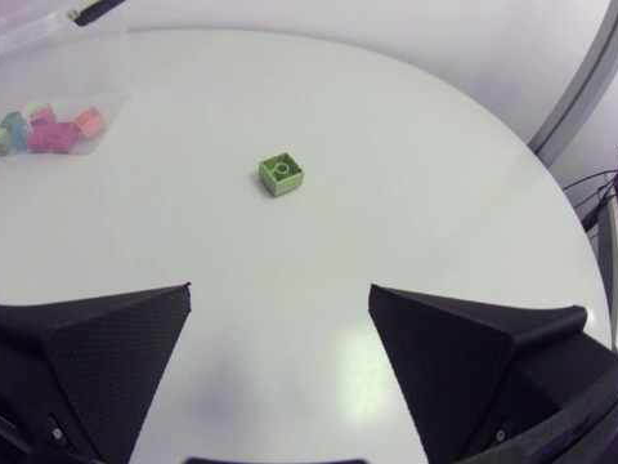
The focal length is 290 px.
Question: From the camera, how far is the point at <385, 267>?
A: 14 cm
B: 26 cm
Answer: B

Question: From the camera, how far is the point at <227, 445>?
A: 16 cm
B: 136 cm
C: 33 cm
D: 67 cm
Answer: A

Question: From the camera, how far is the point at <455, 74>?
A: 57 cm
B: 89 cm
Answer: A

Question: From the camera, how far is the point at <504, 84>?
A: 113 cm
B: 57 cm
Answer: B

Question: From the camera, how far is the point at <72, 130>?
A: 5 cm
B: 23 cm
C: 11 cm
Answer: B

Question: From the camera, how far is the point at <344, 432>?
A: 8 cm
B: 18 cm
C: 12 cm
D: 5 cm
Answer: B

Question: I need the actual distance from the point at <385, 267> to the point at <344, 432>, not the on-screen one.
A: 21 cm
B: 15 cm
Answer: B

